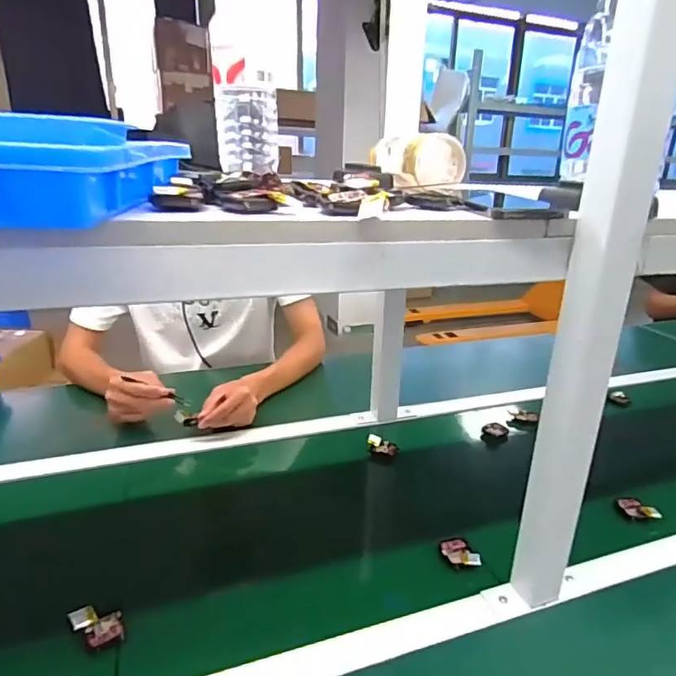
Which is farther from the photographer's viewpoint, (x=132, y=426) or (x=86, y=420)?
(x=86, y=420)

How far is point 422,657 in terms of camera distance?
1.752 feet

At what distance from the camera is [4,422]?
39.69 inches

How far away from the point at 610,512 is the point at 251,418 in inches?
22.35

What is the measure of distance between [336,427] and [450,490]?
0.246 meters

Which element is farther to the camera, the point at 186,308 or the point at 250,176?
the point at 186,308

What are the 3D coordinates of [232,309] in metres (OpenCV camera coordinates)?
(-0.220, -0.059, 1.122)

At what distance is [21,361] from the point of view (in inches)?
89.66

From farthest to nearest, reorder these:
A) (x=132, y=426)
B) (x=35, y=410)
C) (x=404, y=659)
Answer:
(x=35, y=410) > (x=132, y=426) > (x=404, y=659)

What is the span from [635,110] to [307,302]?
2.711 ft

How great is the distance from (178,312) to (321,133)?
198.5cm

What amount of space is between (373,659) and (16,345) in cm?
223.1

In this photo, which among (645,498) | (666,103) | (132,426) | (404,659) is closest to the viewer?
(666,103)

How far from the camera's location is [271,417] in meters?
0.954

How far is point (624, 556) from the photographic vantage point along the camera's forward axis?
0.642 meters

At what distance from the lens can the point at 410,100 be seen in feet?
2.522

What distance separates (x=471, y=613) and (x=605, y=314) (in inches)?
13.60

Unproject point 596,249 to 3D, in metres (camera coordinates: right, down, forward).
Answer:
(0.217, -0.074, 0.428)

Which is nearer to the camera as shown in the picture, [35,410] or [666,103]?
[666,103]

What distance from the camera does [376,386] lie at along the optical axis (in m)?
0.905

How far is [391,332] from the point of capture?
2.837 feet

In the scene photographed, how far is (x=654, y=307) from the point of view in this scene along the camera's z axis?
5.137 ft

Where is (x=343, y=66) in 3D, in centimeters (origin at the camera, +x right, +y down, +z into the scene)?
(3.2, -129.1, 253.6)
